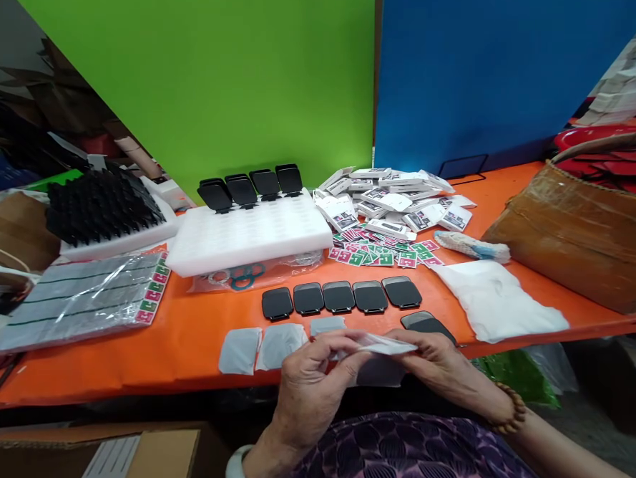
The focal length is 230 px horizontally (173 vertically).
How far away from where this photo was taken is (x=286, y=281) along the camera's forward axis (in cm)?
50.0

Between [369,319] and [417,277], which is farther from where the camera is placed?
[417,277]

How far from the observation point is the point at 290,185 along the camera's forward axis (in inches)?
24.45

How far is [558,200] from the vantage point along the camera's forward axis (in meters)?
0.332

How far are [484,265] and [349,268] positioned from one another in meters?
0.270

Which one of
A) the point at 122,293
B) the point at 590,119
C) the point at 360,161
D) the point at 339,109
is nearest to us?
the point at 122,293

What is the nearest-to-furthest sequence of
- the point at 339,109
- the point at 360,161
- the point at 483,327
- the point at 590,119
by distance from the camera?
the point at 483,327 → the point at 339,109 → the point at 360,161 → the point at 590,119

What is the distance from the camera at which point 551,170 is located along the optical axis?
0.333m

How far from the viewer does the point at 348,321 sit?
1.327 feet

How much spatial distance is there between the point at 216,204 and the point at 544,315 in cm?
71.9

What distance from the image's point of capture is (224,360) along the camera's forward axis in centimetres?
37.0

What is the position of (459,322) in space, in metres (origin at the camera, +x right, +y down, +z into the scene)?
(0.239, 0.188, 0.374)

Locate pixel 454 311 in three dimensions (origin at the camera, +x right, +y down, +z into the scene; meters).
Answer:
(0.242, 0.169, 0.394)

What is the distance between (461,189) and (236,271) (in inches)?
36.39

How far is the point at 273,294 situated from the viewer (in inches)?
18.67

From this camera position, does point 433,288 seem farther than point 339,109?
No

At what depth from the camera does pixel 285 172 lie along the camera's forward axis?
598mm

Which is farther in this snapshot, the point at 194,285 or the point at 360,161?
the point at 360,161

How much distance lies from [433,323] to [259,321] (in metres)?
0.315

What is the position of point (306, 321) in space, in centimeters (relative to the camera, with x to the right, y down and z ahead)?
(-2.1, 20.3, 41.3)

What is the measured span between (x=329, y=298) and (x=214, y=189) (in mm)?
438

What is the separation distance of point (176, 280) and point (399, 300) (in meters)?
0.513

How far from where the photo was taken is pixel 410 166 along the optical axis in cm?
69.4
